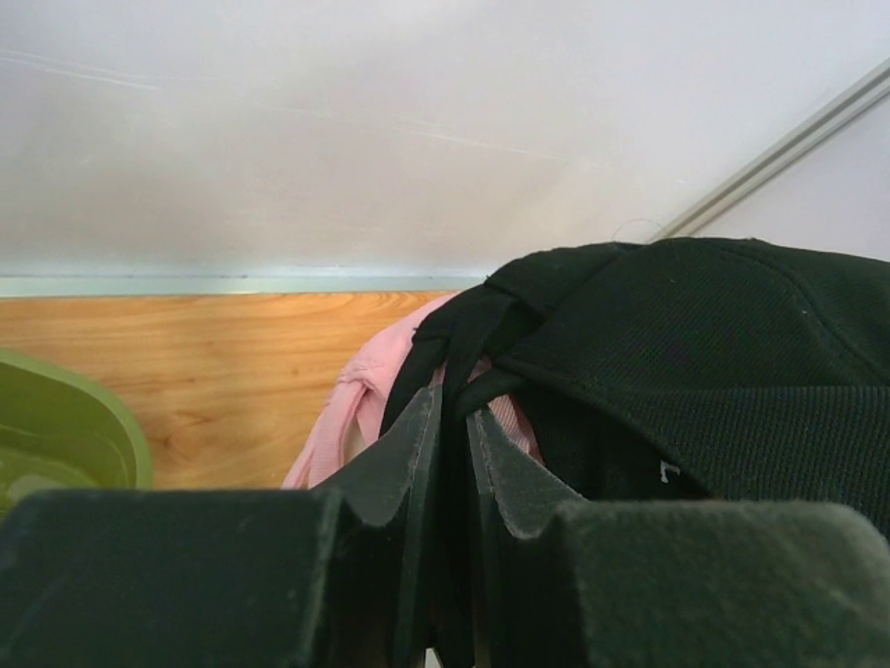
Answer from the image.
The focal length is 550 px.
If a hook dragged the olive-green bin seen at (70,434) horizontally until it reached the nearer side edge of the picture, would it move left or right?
Left

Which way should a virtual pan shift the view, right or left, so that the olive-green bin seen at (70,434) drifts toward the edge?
Right

